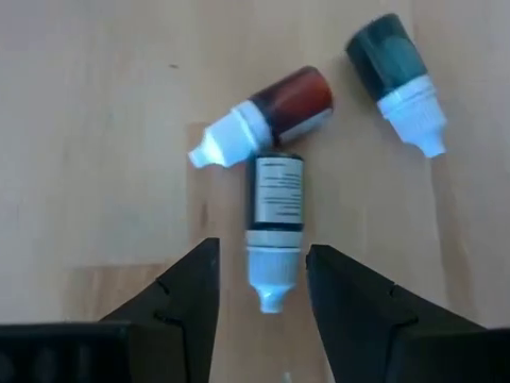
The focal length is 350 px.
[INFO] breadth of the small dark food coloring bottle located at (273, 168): 16 mm
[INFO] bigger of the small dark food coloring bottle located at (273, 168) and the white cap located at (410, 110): the small dark food coloring bottle
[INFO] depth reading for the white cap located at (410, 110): 108 mm
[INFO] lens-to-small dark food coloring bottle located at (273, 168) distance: 102 mm
